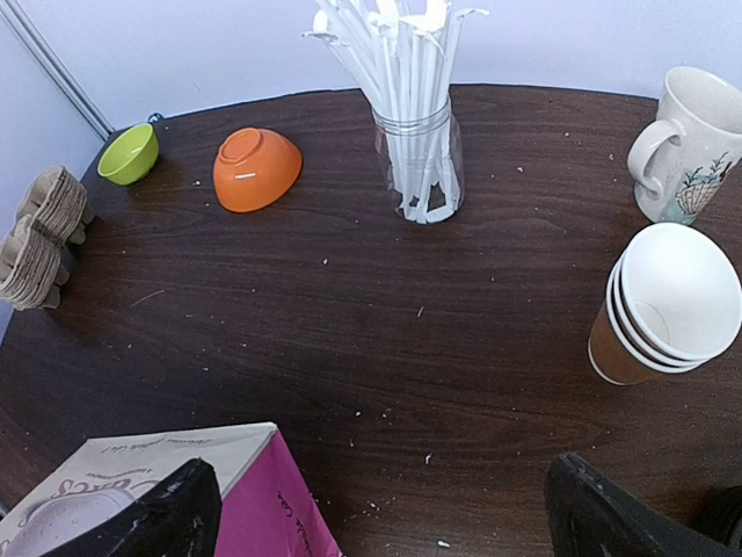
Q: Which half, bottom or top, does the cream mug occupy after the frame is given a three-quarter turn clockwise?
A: top
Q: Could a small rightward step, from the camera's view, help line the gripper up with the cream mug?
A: yes
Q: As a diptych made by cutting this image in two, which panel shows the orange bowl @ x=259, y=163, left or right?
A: left
